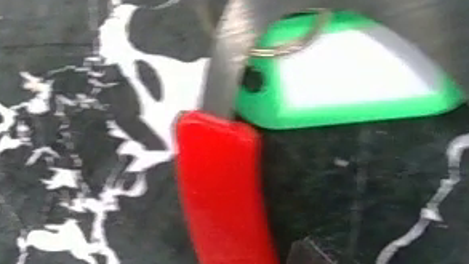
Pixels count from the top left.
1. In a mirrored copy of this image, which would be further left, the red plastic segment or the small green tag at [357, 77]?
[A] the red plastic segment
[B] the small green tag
[B]
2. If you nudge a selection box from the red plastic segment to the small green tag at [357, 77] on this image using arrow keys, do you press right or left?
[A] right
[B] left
[A]
